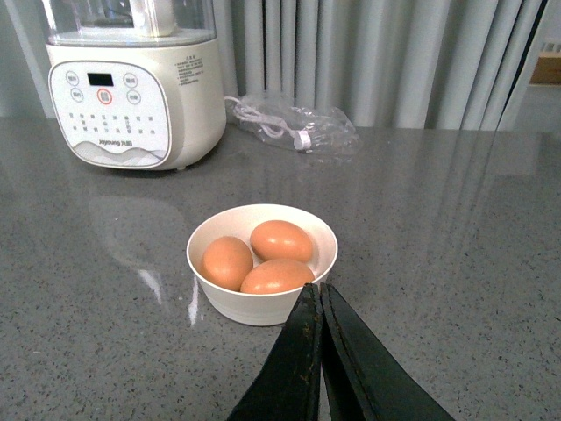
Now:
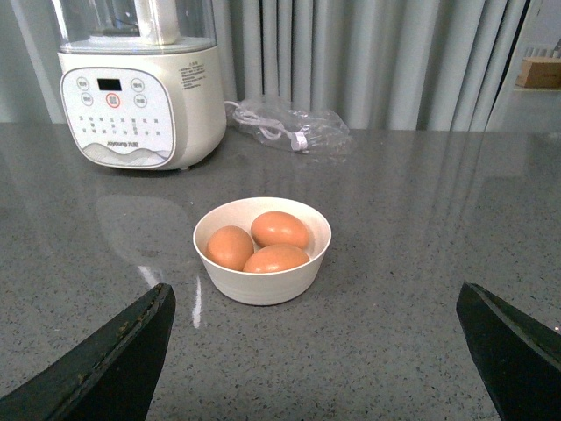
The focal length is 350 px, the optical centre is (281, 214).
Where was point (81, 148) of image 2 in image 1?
[72, 147]
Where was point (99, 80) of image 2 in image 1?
[89, 74]
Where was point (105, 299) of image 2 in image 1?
[91, 316]
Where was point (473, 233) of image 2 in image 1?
[489, 244]
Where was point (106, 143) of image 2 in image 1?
[98, 142]
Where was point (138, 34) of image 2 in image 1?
[131, 25]
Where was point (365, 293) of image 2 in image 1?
[373, 312]
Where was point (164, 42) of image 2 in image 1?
[159, 34]
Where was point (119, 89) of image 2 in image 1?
[111, 84]
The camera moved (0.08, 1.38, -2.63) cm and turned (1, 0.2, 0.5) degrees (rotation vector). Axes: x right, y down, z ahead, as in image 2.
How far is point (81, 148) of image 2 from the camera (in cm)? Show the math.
Same point in image 1: (72, 147)
Lens distortion: small
With the camera's turn undone = (72, 147) rotated by (-1, -0.2, -0.5) degrees = (70, 155)
Parallax in x = 70 - 81 = -11 px
Pixels from centre = 70 - 281 = -211 px
Depth = (focal length · move right - pixels from centre · move ahead) / parallax = (350 · 0.08 - (-211) · (-2.63)) / (-11) = (28 - 554.93) / (-11) = -526.93 / (-11) = 47.9 cm
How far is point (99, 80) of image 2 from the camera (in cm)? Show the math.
Same point in image 1: (89, 74)
Lens distortion: small
With the camera's turn undone = (89, 74) rotated by (-1, -0.2, -0.5) degrees = (88, 82)
Parallax in x = 88 - 99 = -11 px
Pixels from centre = 88 - 281 = -193 px
Depth = (focal length · move right - pixels from centre · move ahead) / parallax = (350 · 0.08 - (-193) · (-2.63)) / (-11) = (28 - 507.59) / (-11) = -479.59 / (-11) = 43.6 cm
